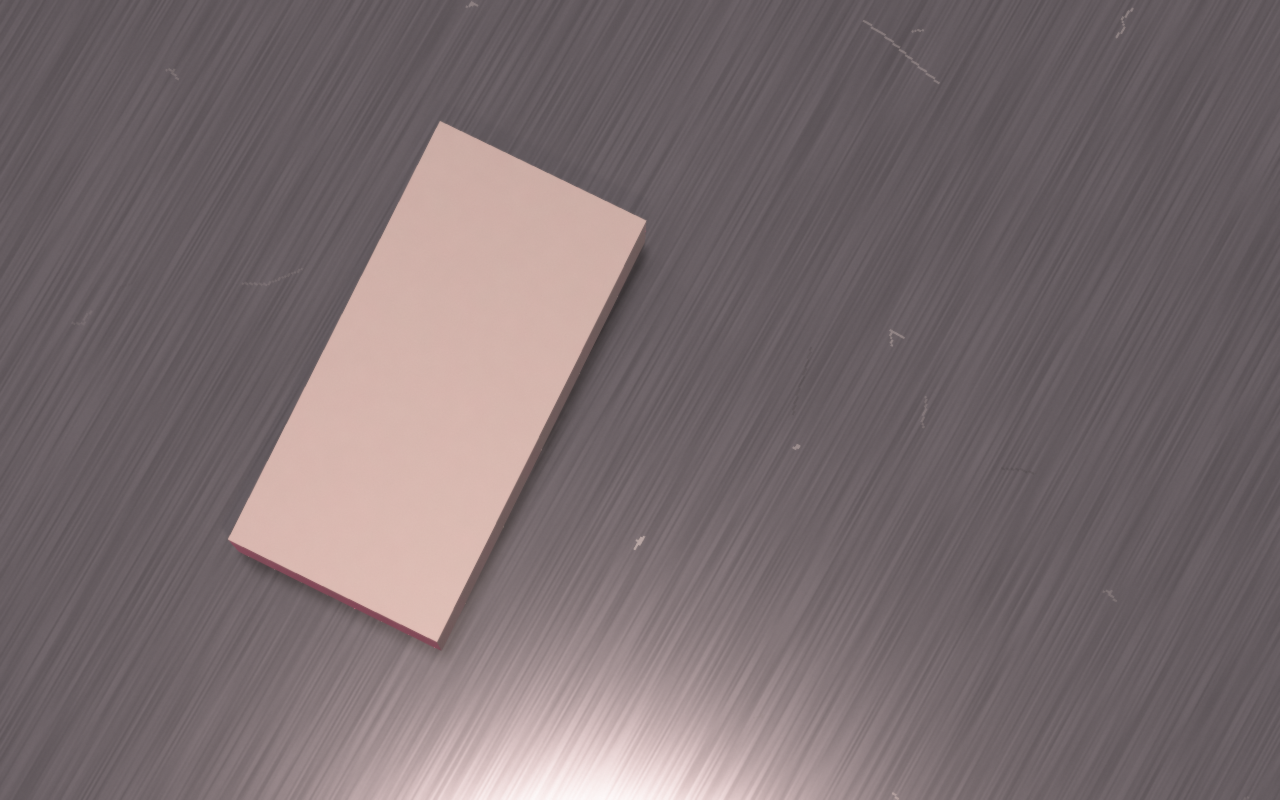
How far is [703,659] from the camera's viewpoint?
86.8 centimetres

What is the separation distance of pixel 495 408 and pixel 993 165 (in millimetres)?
128

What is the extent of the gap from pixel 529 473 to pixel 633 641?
4.4 centimetres

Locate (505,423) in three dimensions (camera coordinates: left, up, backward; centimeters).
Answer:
(2.9, -0.5, -84.9)

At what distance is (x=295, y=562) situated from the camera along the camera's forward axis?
0.84 meters

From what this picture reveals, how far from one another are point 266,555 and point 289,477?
0.02 m

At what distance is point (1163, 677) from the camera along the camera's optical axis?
0.87 m

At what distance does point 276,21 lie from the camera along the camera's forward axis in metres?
0.89

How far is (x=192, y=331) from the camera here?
2.877 feet

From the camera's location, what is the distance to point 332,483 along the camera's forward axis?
0.85m

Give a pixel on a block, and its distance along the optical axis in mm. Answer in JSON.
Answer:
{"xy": [439, 385], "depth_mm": 850}

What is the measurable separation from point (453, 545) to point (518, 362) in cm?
4.2

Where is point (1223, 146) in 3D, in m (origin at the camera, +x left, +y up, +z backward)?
(-0.132, 0.057, -0.885)

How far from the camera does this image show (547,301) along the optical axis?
0.85m

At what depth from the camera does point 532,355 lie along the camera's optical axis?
85.1 cm
